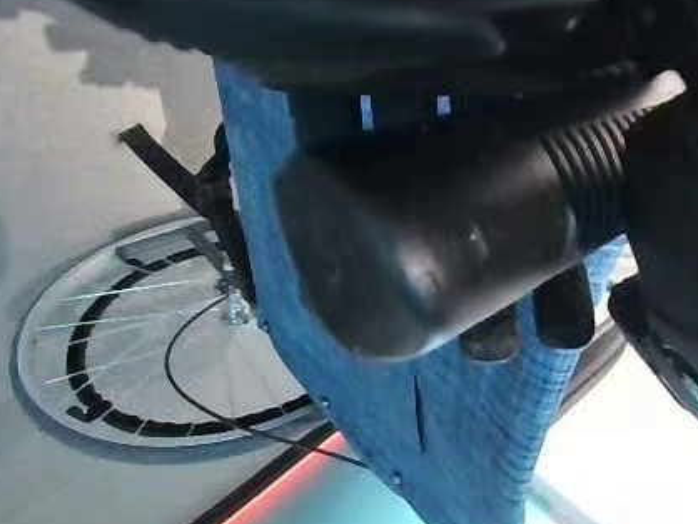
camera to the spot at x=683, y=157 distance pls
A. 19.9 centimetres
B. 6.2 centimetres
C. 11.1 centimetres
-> B
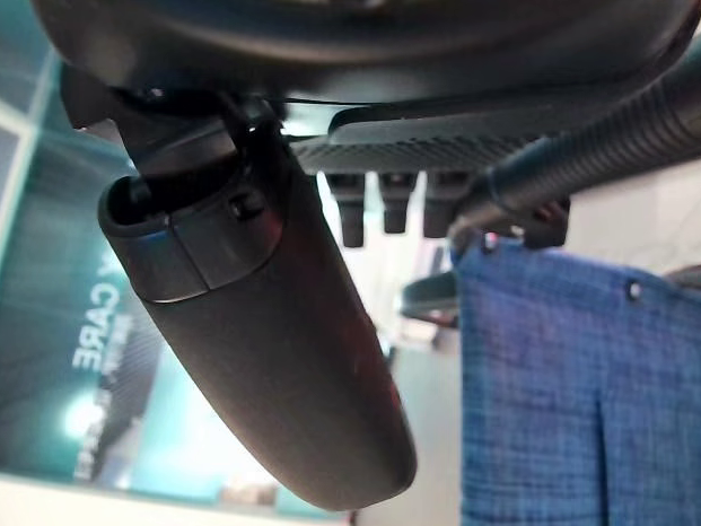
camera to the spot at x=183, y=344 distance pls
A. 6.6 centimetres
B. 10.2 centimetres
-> A
